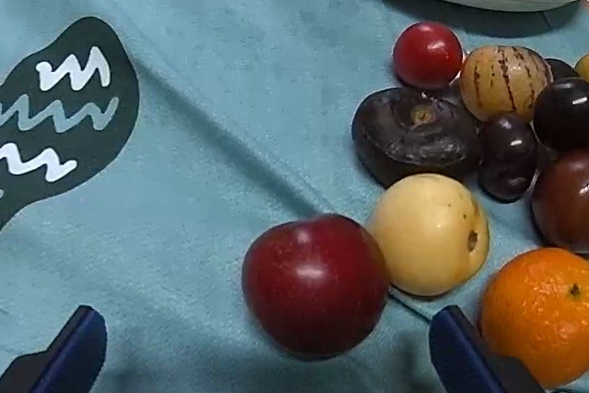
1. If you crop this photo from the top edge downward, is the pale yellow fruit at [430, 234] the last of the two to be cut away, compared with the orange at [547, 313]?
No.
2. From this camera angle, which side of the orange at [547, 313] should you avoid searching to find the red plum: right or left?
Right.
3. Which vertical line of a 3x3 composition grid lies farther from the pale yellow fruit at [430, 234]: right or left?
Left.
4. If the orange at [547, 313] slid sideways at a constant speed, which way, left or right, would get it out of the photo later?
Left.
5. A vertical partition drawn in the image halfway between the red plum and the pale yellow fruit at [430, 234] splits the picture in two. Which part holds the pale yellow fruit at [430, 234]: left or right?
Right.
